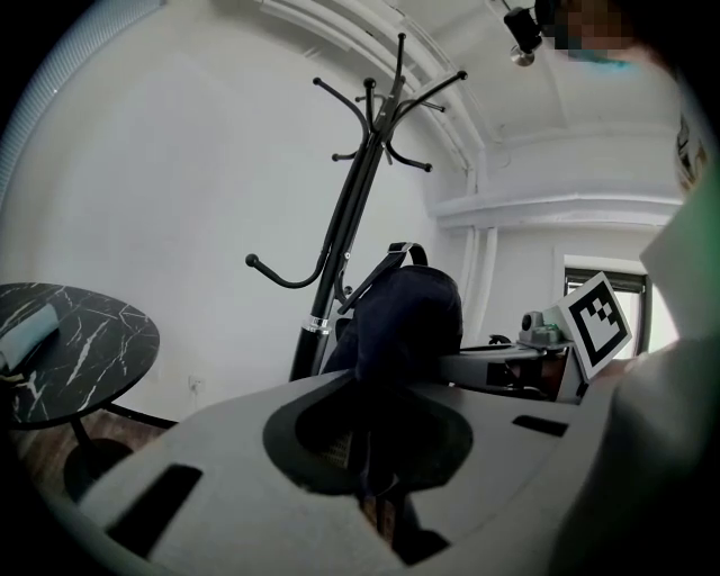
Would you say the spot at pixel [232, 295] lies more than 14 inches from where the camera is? Yes
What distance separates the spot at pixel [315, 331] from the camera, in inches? The camera is 10.5 inches from the spot at pixel [315, 331].
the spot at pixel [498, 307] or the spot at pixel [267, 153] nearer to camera That would be the spot at pixel [267, 153].
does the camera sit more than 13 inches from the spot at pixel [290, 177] Yes
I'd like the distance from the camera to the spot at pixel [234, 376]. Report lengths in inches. Depth: 27.2 inches.
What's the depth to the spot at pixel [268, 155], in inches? The depth is 26.3 inches.
